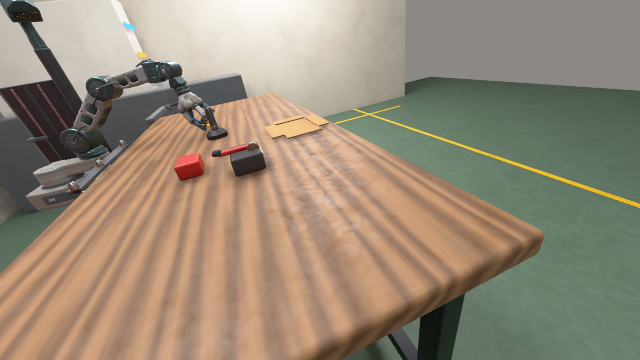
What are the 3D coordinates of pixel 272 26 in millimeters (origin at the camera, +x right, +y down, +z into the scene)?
(-665, -2150, 3413)

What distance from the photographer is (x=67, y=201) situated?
1.080 m

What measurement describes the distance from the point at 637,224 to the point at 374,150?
171.4 centimetres

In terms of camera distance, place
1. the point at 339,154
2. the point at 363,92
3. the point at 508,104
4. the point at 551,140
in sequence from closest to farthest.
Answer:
the point at 339,154, the point at 551,140, the point at 508,104, the point at 363,92

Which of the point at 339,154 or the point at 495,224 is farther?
the point at 339,154

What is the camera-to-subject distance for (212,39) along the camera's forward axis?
3227 mm

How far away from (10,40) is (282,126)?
10.588ft

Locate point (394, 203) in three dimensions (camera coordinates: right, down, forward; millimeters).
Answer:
(145, 46, 476)

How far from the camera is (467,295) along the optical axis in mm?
1129

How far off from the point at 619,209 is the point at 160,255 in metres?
2.278

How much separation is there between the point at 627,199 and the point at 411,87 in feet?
14.026

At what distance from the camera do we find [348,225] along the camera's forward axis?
17.34 inches

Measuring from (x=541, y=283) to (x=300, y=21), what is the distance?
3877 millimetres

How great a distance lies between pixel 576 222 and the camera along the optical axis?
139.8cm

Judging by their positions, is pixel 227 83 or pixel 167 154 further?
pixel 227 83

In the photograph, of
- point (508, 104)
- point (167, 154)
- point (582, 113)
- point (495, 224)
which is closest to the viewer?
point (495, 224)

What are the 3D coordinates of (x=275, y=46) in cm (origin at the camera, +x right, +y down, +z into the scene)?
(-64.4, -193.3, 352.7)

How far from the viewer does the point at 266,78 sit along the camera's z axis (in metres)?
3.657

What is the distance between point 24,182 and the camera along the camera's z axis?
251.3cm

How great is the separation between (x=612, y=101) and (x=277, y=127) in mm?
4098

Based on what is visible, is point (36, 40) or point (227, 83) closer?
point (36, 40)

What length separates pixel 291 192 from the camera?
0.573 m

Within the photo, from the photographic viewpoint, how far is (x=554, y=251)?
4.127ft
